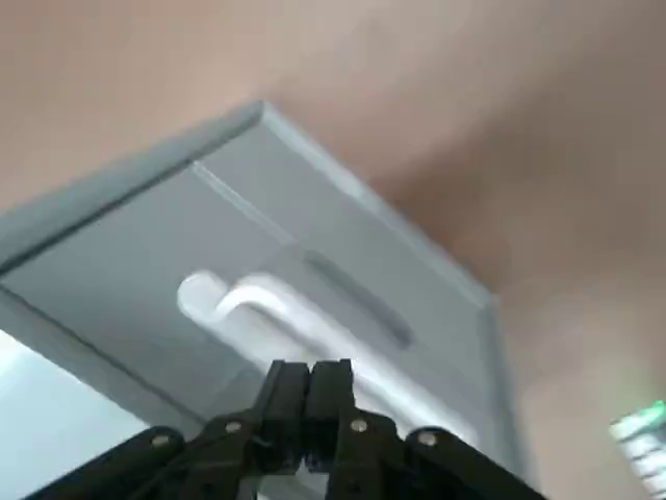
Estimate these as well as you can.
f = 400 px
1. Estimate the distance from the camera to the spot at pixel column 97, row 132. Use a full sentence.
The camera is 45.6cm from the spot at pixel column 97, row 132.
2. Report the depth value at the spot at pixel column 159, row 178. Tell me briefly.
Somewhere near 24.2cm.
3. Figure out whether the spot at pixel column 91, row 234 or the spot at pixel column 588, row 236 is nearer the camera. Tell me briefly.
The spot at pixel column 91, row 234 is closer.
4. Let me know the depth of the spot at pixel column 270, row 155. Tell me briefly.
It's about 36.1cm away.
